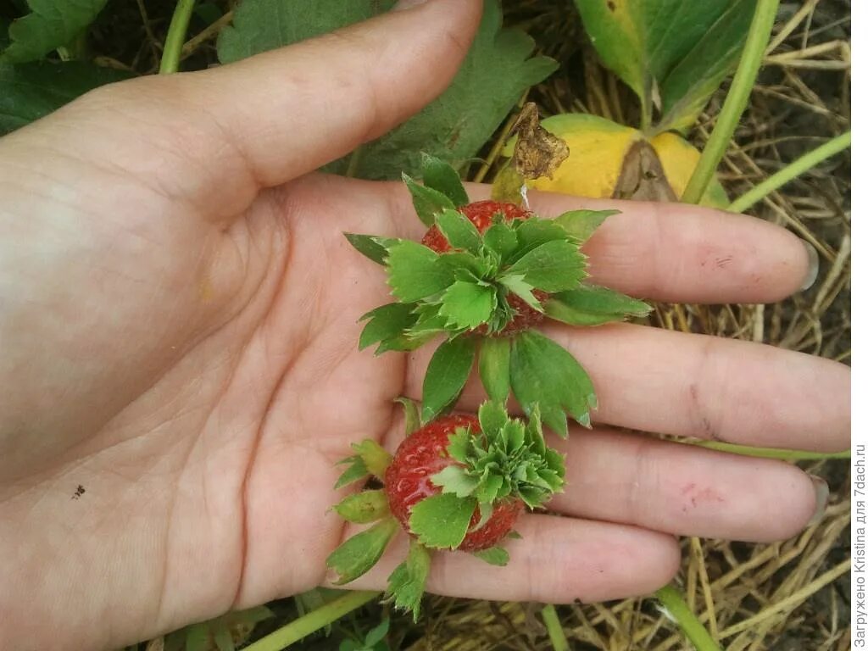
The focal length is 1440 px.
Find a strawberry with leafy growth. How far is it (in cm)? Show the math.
Pixel: (492, 297)
Edges: (349, 234), (593, 393)
Apparent size = √((593 - 349)² + (393 - 234)²) = 291 px
Physical size ≈ 5.1 cm
Distance = focal length × physical size / apparent size = 1440 × 5.1 / 291 = 25.2 cm
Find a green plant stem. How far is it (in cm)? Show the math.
Pixel: (771, 451)
Edges: (688, 444), (848, 459)
Apparent size = √((848 - 688)² + (459 - 444)²) = 161 px
Physical size ≈ 3.2 cm
Distance = focal length × physical size / apparent size = 1440 × 3.2 / 161 = 28.6 cm
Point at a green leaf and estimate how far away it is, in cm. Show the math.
Pixel: (592, 306)
Edges: (545, 305), (650, 306)
Apparent size = √((650 - 545)² + (306 - 305)²) = 105 px
Physical size ≈ 1.9 cm
Distance = focal length × physical size / apparent size = 1440 × 1.9 / 105 = 26.1 cm
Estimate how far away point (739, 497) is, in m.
0.27
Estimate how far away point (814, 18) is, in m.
0.32
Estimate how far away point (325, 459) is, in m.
0.27
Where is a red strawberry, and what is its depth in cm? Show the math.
Pixel: (431, 463)
Edges: (402, 442), (499, 539)
Apparent size = √((499 - 402)² + (539 - 442)²) = 137 px
Physical size ≈ 2.4 cm
Distance = focal length × physical size / apparent size = 1440 × 2.4 / 137 = 25.2 cm
